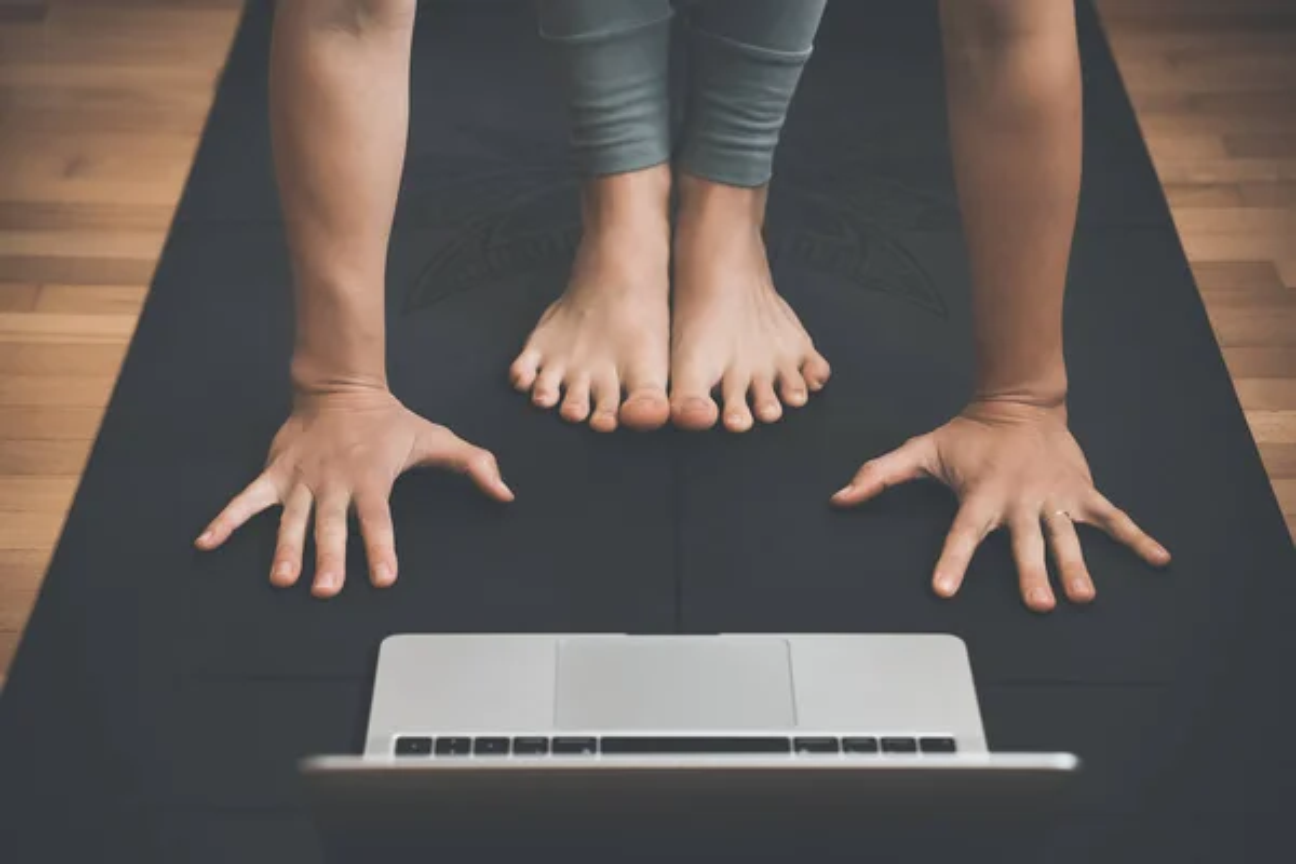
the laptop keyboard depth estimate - 1.08 m
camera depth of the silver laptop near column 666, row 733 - 1.08 m
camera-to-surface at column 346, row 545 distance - 1.20 m
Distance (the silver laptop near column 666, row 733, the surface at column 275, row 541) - 0.25 m
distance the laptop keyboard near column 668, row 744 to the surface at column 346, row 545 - 0.22 m
